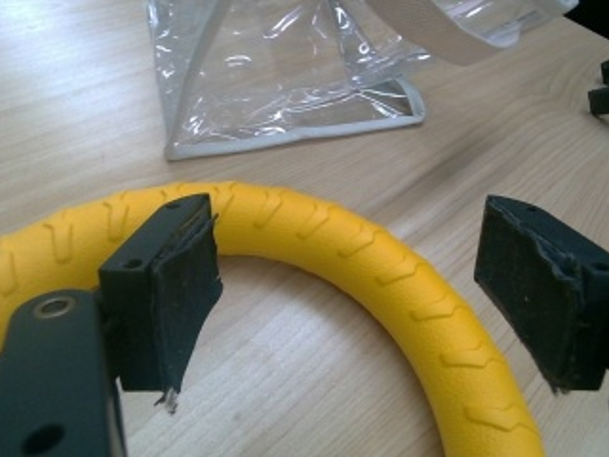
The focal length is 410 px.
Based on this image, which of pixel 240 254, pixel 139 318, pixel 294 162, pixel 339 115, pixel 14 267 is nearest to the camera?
pixel 139 318

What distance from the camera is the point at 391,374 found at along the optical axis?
0.210 metres

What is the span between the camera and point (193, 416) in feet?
0.620

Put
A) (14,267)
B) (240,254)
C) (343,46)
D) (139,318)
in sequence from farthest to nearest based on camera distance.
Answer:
(343,46) > (240,254) > (14,267) > (139,318)

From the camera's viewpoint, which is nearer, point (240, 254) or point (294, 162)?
point (240, 254)

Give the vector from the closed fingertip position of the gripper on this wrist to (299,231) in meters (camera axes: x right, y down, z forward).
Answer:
(-0.011, 0.006, 0.107)

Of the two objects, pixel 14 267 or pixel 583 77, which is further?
pixel 583 77

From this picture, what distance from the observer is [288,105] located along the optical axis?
1.074 ft

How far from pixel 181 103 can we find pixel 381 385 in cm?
19.9

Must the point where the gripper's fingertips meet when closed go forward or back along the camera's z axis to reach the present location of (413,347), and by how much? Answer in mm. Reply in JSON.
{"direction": "forward", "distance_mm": 85}

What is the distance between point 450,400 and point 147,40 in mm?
356

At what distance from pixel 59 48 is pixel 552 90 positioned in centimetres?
44.8

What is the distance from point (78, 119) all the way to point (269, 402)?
232 millimetres

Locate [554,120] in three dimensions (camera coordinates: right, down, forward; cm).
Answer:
(23.1, -9.9, 36.9)

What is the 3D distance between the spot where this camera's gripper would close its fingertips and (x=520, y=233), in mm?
43

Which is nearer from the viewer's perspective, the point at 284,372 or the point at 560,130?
the point at 284,372

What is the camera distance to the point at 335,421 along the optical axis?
0.194 metres

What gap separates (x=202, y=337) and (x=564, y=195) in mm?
283

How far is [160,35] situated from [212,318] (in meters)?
0.267

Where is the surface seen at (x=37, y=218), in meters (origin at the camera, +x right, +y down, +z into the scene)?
(-0.152, -0.006, 0.241)

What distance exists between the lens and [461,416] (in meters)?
0.170

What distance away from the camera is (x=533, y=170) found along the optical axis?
0.323 metres

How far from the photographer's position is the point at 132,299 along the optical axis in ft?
0.241

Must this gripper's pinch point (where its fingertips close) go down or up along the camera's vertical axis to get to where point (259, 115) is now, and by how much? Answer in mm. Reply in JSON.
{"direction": "up", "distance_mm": 81}

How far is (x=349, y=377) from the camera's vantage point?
20.6 centimetres

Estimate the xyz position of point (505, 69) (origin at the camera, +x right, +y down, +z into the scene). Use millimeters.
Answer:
(205, -162, 411)

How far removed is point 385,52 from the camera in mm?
387
